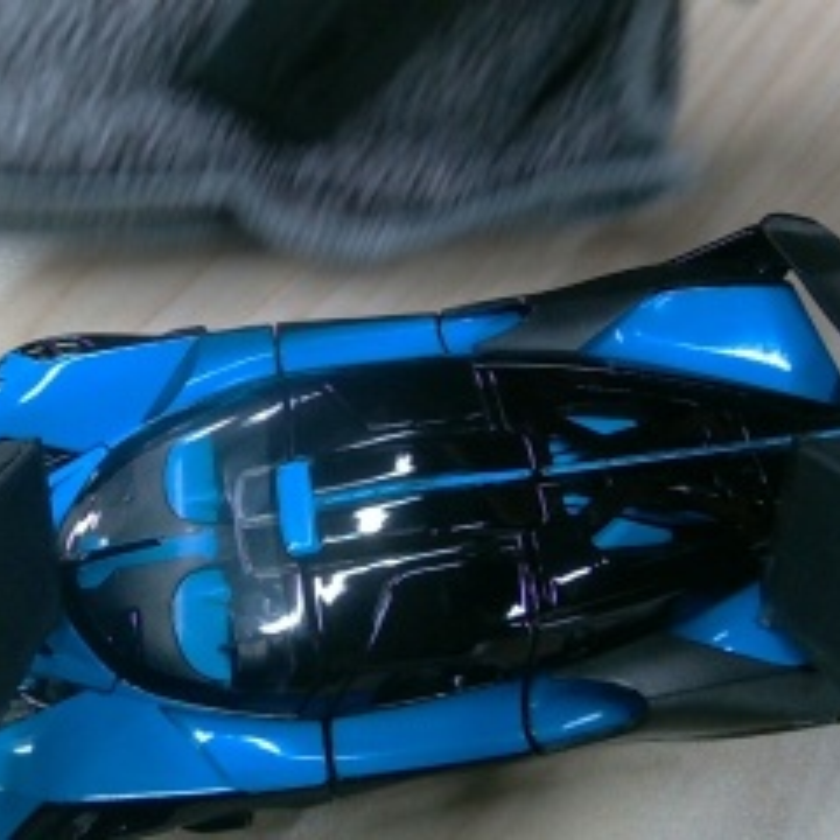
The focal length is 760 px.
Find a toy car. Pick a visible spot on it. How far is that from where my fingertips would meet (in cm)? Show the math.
Where the fingertips would meet: at (401, 470), depth ≈ 11.4 cm
Toy car: at (414, 516), depth ≈ 9.0 cm
Forward = object depth − fingertip depth = 9.0 − 11.4 = -2.4 cm
Right of the fingertips ≈ 0.0 cm
Down from the fingertips ≈ 0.4 cm
Distance = √(forward² + right² + down²) = √((-2.4)² + 0.0² + 0.4²) = 2.4 cm
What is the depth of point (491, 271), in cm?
14.6
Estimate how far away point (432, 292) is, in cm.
14.4
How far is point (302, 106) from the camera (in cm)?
11.1
